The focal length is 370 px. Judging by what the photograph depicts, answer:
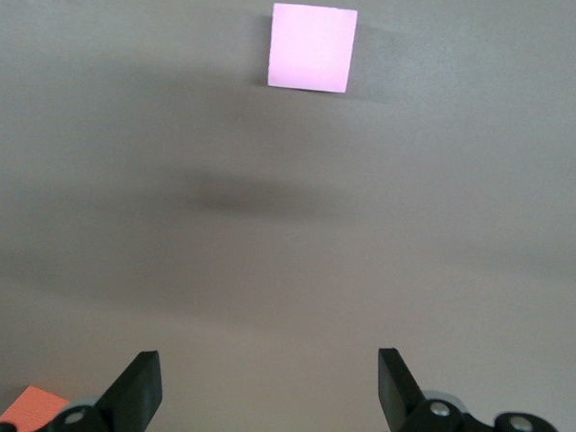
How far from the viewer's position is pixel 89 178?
0.40 metres

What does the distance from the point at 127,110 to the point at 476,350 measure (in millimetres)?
466

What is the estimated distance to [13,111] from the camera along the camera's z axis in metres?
0.38

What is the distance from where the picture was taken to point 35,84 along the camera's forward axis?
1.200 feet

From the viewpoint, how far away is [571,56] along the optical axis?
0.32 metres

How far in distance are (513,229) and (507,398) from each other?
229 millimetres

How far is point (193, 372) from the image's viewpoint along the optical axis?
0.48 meters

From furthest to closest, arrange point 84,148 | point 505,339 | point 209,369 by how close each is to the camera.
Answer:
1. point 209,369
2. point 505,339
3. point 84,148

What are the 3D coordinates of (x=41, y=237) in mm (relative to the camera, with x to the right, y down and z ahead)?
(-282, 25, 426)

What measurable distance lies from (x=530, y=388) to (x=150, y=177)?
0.51 meters

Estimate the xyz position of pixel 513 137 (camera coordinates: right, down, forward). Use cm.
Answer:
(21.3, -7.5, 34.3)

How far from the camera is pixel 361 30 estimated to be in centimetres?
32.5

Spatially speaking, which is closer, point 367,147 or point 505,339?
point 367,147

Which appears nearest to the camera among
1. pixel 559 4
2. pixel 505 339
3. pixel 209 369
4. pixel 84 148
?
pixel 559 4

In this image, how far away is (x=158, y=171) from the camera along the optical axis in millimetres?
386

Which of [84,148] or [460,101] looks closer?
[460,101]

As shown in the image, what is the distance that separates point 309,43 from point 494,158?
0.688 feet

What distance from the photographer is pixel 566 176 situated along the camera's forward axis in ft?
1.15

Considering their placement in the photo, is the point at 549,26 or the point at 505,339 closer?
the point at 549,26

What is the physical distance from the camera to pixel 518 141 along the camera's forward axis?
0.34m

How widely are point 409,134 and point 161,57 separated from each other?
245 mm

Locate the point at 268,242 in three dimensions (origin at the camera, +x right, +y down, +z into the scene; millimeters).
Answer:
(-21, 29, 403)

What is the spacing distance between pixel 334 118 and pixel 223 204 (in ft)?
0.47
